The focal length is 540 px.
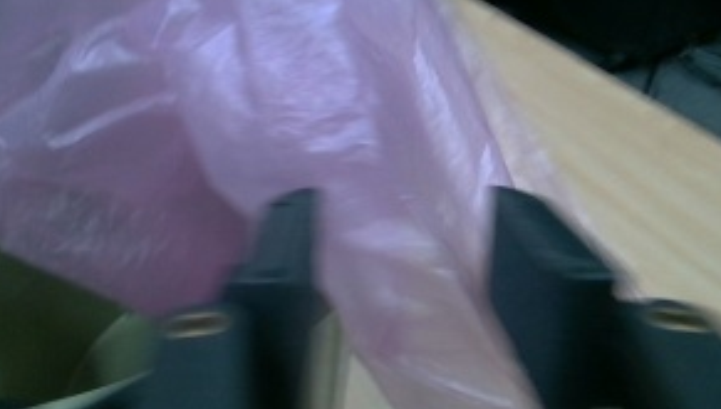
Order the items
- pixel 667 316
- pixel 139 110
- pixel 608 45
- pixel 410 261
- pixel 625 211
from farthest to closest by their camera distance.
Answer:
pixel 608 45 > pixel 625 211 > pixel 139 110 > pixel 410 261 > pixel 667 316

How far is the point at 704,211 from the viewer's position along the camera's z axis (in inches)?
16.89

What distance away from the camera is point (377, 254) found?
11.3 cm

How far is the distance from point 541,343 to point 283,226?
0.04 m

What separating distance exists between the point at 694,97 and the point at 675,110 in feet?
0.37

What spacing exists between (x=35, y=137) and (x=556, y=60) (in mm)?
551

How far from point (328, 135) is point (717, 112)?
1869 millimetres

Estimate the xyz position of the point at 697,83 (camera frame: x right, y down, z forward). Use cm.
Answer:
(109.2, -39.4, 173.0)

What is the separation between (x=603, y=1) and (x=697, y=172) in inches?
53.34

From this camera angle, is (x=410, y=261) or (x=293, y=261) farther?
(x=410, y=261)

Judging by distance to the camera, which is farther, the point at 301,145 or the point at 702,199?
the point at 702,199

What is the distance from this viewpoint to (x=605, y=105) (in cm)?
53.2

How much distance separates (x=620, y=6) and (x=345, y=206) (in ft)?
5.80

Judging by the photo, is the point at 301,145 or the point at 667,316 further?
the point at 301,145

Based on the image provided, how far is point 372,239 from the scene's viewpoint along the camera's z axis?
11.4 centimetres

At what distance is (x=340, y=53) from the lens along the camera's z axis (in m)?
0.13

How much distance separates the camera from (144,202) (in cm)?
16.5

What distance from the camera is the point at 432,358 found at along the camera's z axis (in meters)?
0.12

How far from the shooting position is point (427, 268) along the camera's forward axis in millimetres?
114

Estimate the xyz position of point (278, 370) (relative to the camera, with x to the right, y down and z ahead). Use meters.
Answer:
(-0.011, 0.023, 0.074)

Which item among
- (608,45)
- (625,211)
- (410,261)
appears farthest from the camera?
(608,45)

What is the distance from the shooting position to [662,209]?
430 mm

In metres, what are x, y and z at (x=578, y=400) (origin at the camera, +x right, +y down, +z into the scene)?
(0.030, 0.027, 0.076)
